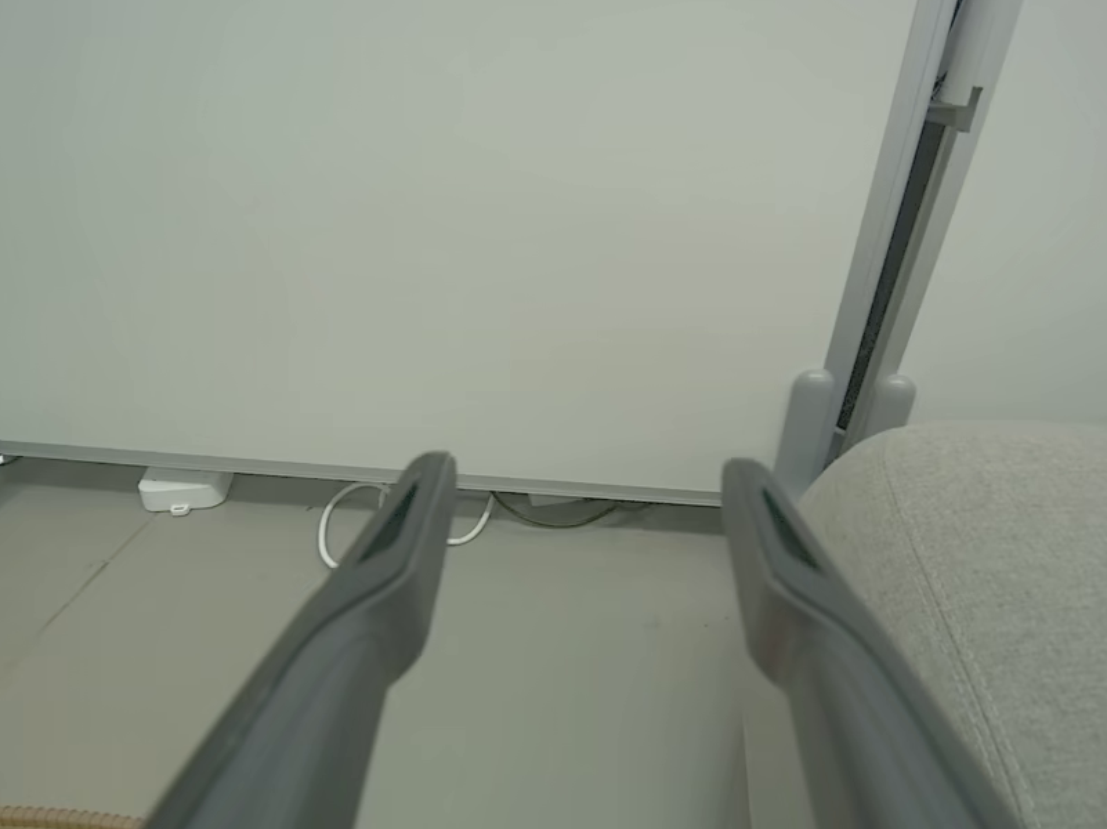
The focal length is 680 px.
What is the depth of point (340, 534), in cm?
78.4
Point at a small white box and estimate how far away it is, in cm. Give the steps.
Location: (177, 489)
Endpoints: (138, 489), (225, 495)
Apparent size = √((225 − 138)² + (495 − 489)²) = 87 px
Physical size ≈ 9.8 cm
Depth = focal length × physical size / apparent size = 680 × 9.8 / 87 = 76.6 cm
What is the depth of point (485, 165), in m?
0.575
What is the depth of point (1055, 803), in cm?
20.5
